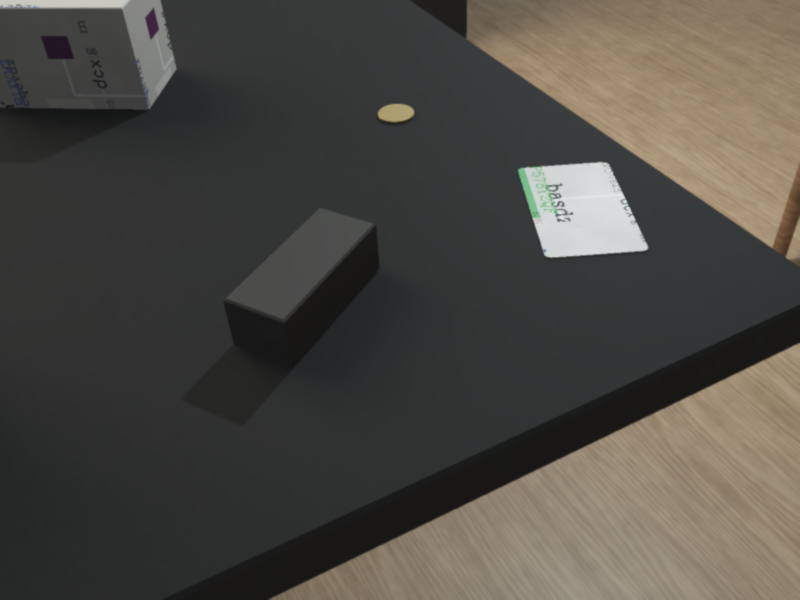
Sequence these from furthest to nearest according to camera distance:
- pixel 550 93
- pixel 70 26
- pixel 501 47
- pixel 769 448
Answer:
pixel 501 47 > pixel 550 93 > pixel 769 448 > pixel 70 26

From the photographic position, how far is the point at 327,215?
0.417 meters

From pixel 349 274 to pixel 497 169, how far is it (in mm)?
142

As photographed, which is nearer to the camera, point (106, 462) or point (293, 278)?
point (106, 462)

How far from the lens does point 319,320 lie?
0.388m

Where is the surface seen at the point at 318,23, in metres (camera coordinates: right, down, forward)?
(-0.065, -0.222, 0.670)

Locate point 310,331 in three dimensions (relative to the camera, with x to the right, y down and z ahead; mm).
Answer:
(-41, 14, 383)

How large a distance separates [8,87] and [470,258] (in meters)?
0.356

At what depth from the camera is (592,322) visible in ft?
1.291

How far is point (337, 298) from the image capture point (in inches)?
15.65

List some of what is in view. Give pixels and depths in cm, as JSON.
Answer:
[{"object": "card", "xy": [580, 211], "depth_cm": 46.0}]

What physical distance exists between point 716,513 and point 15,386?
3.499 ft

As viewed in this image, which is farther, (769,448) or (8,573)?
(769,448)

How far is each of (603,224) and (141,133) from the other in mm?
304

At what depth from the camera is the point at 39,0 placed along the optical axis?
1.769 feet

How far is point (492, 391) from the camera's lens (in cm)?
36.3

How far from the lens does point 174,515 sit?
0.322 meters

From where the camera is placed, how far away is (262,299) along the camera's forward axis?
37.1 cm
